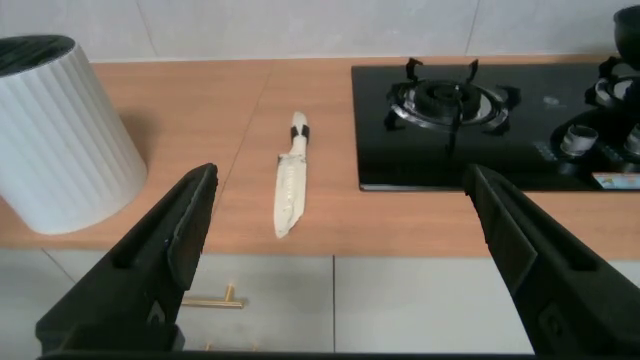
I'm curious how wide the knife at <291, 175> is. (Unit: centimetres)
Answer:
Around 4.3 cm, I'd say.
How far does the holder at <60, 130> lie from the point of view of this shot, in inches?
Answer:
The depth is 14.1 in.
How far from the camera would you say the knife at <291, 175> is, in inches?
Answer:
About 18.3 in.
